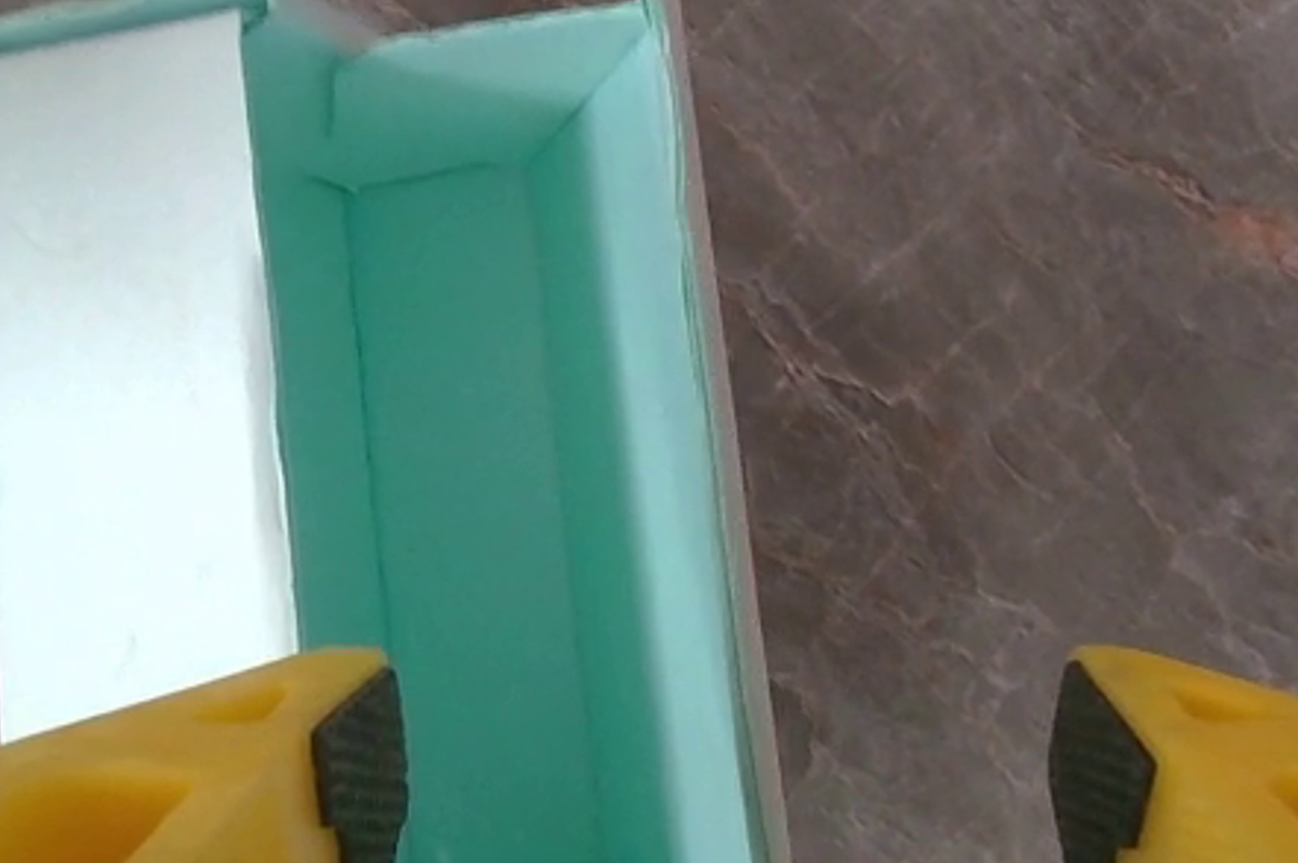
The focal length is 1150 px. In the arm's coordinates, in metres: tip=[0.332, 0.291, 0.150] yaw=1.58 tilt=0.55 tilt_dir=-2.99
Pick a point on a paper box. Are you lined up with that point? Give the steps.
Paper box: at (462, 456)
Spot straight below the gripper: (785, 512)
Offset right in the image ≈ -0.063 m
Offset up in the image ≈ 0.011 m
Image right, in the arm's axes = (cos(yaw), sin(yaw)) = (cos(1.58), sin(1.58)) = (-0.009, 1.000)
Image up, in the arm's axes = (-sin(yaw), cos(yaw)) = (-1.000, -0.009)
Move = offset right × image right + offset up × image up = -0.063 × (-0.009, 1.000) + 0.011 × (-1.000, -0.009) = (-0.010, -0.063) m
New position = tip + move = (0.332, 0.291) + (-0.010, -0.063) = (0.322, 0.228) m
Length of the move = √((-0.010)² + (-0.063)²) = 0.064 m
Lined up (within 0.02 m)? 0.064 ≥ 0.02, so no
